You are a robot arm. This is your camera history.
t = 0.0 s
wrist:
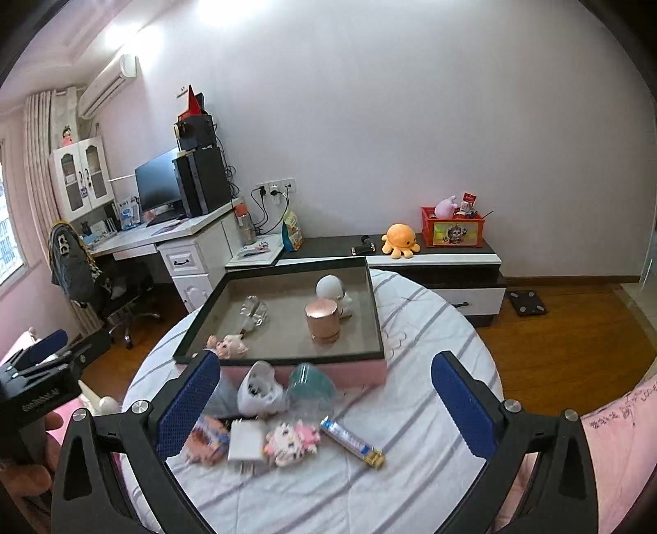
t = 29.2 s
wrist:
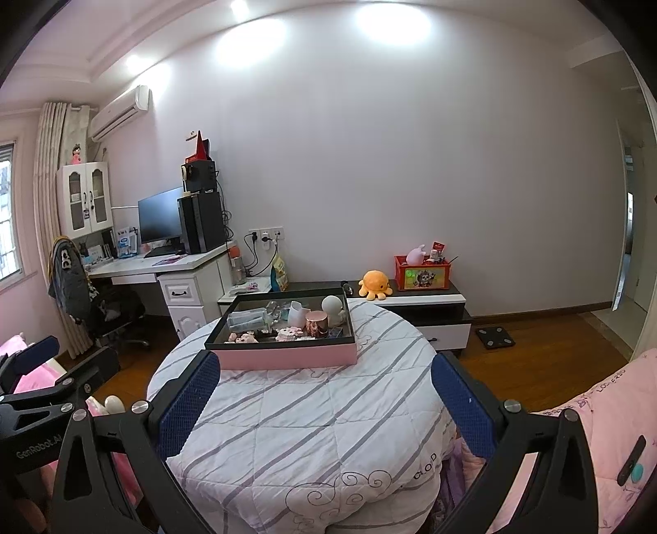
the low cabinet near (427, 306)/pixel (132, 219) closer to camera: the low cabinet near (427, 306)
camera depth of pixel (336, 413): 33 cm
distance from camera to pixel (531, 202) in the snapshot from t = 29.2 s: 133 cm
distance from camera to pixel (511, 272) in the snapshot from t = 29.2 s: 153 cm
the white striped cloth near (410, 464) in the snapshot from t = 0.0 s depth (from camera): 19 cm
